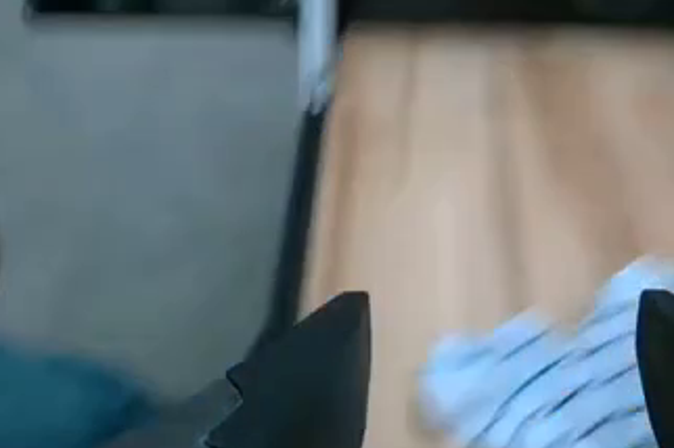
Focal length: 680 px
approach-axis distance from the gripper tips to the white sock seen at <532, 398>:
0.21 m
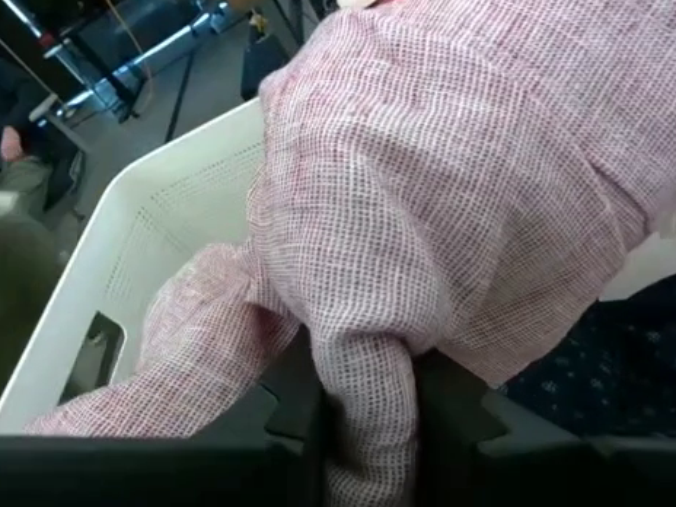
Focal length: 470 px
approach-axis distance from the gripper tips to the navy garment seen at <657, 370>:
0.08 m
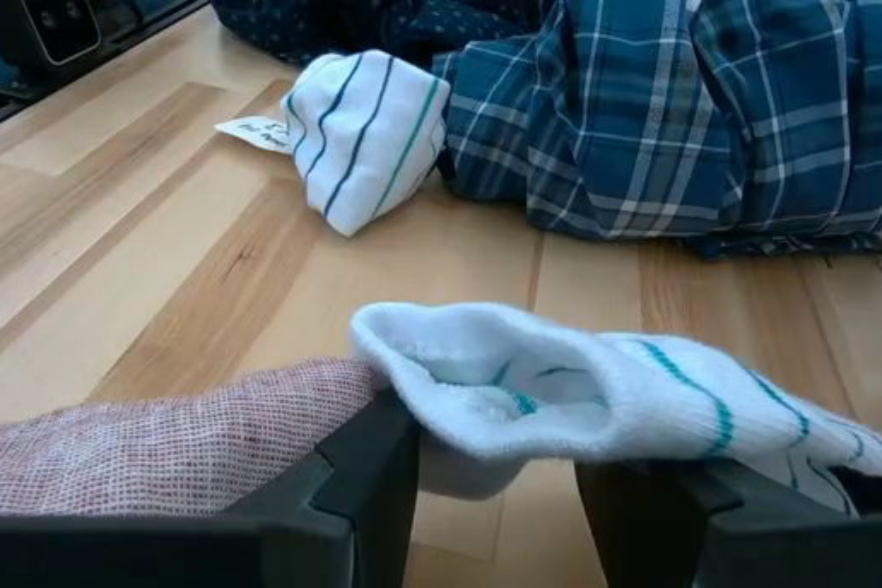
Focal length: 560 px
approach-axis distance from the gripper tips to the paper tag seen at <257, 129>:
0.21 m
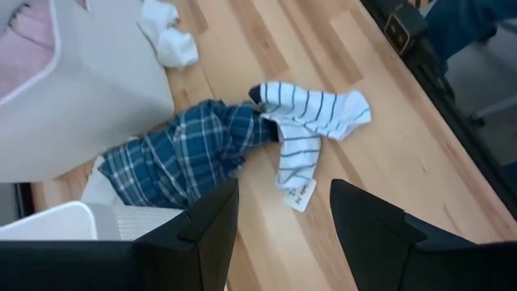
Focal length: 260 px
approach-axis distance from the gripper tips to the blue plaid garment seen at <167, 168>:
0.20 m
